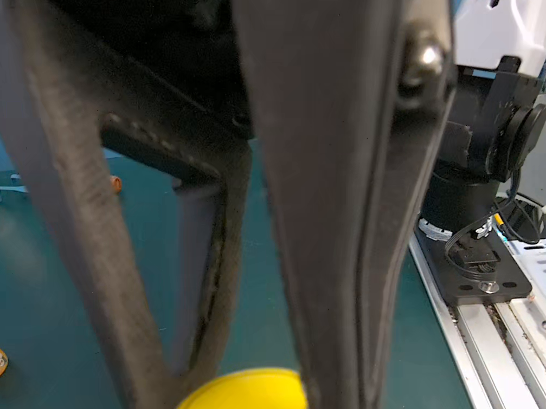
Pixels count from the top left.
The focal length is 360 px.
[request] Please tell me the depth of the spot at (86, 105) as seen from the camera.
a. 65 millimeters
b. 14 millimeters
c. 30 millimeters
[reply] a. 65 millimeters
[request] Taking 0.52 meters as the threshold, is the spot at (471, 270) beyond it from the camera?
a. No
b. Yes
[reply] a. No
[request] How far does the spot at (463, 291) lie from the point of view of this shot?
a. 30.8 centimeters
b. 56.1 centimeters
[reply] a. 30.8 centimeters
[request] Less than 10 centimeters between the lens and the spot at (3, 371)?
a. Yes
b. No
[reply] b. No
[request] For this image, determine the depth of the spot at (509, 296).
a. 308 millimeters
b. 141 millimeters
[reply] a. 308 millimeters
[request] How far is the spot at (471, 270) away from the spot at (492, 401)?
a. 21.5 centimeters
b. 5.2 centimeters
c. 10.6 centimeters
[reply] c. 10.6 centimeters
